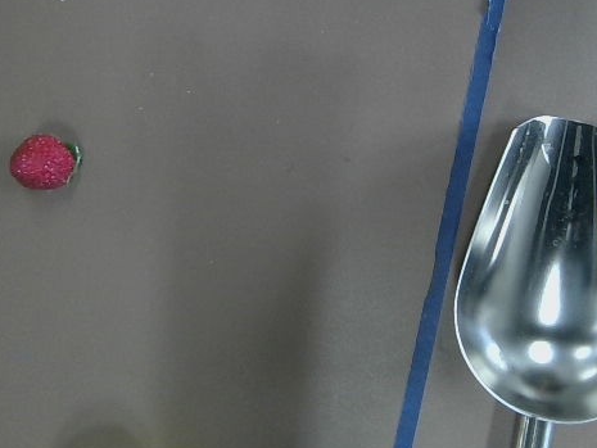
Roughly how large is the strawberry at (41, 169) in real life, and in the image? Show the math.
True span ~ 2.9 cm
Edges: (34, 188), (55, 138)
Span in pixels = sqrt((55 - 34)**2 + (188 - 138)**2) = 54 px
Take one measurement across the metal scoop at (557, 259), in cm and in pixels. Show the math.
True span ~ 14.9 cm
Edges: (557, 118), (557, 421)
Span in pixels = 421 - 118 = 303 px
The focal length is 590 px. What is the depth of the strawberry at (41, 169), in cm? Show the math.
Depth = focal length * true span / span in pixels = 590 * 2.9 / 54 = 31.7 cm
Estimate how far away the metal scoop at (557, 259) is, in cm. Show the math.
Depth = focal length * true span / span in pixels = 590 * 14.9 / 303 = 29.0 cm
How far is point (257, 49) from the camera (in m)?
0.330
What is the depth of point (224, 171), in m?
0.335
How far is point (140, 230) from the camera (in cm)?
34.1
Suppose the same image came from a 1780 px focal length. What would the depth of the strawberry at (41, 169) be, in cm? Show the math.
Depth = focal length * true span / span in pixels = 1780 * 2.9 / 54 = 95.6 cm
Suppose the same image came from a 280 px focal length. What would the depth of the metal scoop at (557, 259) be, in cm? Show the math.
Depth = focal length * true span / span in pixels = 280 * 14.9 / 303 = 13.8 cm
